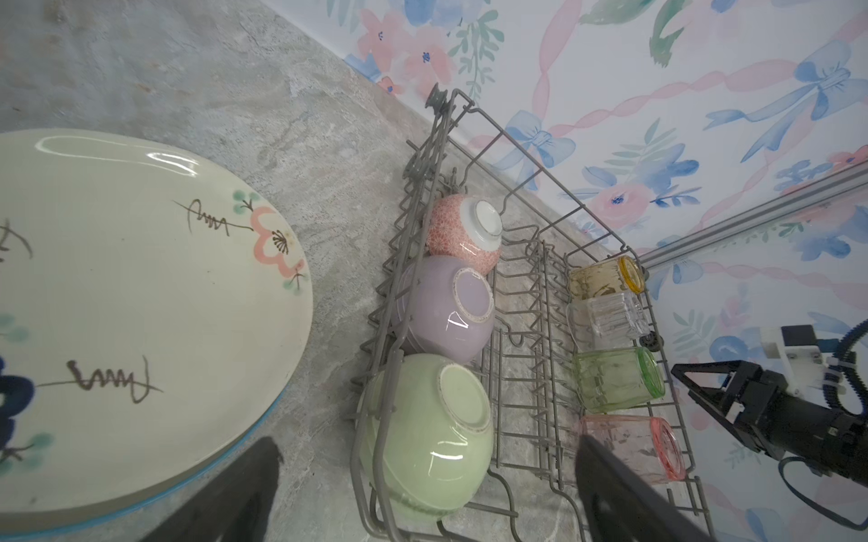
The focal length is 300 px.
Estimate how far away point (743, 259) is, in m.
0.671
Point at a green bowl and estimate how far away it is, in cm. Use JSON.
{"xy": [423, 436], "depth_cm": 19.8}
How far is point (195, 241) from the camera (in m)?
0.213
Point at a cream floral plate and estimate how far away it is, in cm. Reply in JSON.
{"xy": [140, 305], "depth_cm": 18.3}
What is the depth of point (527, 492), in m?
0.338
